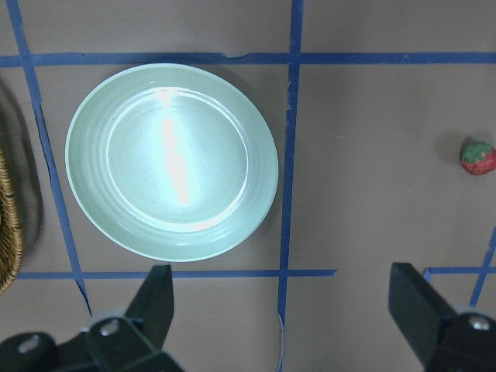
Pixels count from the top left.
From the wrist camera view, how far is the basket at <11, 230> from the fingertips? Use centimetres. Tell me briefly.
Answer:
31.0 cm from the fingertips.
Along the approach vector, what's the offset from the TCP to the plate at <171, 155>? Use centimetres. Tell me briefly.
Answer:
20.1 cm ahead.
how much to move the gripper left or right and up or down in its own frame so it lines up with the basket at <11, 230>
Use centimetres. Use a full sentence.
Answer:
It's 25.0 cm to the left and 4.4 cm down in the gripper's frame.
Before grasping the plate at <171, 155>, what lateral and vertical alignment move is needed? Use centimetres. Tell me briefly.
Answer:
About 9.6 cm to the left and 2.7 cm up.
